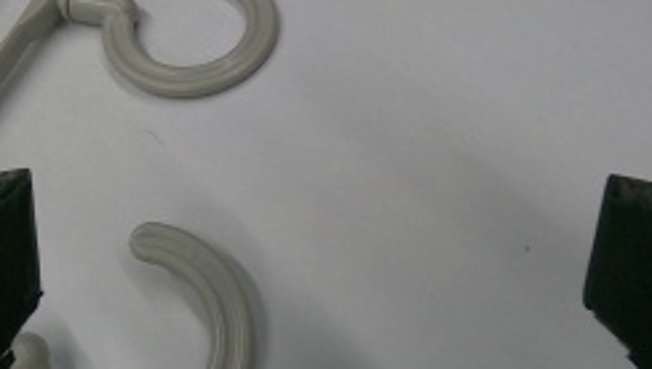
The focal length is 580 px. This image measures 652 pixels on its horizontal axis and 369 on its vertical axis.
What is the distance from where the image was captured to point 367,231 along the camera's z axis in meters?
0.175

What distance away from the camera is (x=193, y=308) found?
0.535ft

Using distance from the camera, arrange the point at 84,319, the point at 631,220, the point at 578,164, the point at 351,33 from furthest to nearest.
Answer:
the point at 351,33 → the point at 578,164 → the point at 84,319 → the point at 631,220

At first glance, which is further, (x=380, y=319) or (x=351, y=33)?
(x=351, y=33)

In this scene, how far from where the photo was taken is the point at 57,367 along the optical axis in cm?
15.4

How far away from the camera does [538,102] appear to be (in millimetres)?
198

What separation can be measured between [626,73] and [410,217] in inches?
3.64

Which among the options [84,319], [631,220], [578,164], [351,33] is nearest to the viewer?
[631,220]

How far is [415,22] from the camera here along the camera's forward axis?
21.5 cm

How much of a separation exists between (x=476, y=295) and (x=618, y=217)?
0.270 feet

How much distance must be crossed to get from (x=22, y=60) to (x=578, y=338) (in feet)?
0.668

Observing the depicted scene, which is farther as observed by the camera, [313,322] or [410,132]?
[410,132]

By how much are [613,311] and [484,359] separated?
0.236 feet

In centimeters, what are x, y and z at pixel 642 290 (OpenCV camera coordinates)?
(4.3, 1.4, 8.6)

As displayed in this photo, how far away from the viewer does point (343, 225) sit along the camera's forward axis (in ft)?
0.578

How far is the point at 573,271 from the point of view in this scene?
0.561 feet

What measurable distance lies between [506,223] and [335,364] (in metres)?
0.065

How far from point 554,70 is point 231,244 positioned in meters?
0.124

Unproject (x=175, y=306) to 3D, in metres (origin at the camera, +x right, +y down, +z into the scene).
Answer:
(-0.043, 0.034, 0.163)

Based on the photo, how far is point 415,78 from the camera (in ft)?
0.665

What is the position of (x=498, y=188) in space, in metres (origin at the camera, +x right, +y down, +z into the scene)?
(0.051, 0.001, 0.183)

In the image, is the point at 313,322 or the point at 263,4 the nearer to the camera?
the point at 313,322

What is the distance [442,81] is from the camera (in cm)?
20.2
